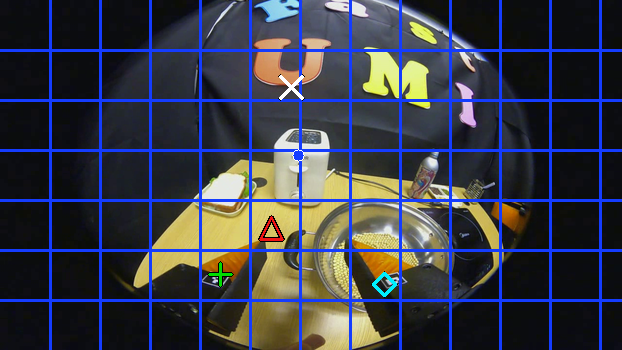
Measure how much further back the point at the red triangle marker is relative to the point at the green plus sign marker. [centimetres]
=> 21.7 cm.
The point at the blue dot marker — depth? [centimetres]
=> 29.1 cm.
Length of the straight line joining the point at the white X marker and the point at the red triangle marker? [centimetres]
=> 52.9 cm.
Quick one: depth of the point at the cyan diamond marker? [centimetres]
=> 6.4 cm.
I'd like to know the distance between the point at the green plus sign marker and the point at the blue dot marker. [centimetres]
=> 25.3 cm.
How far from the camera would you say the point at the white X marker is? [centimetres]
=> 48.1 cm.
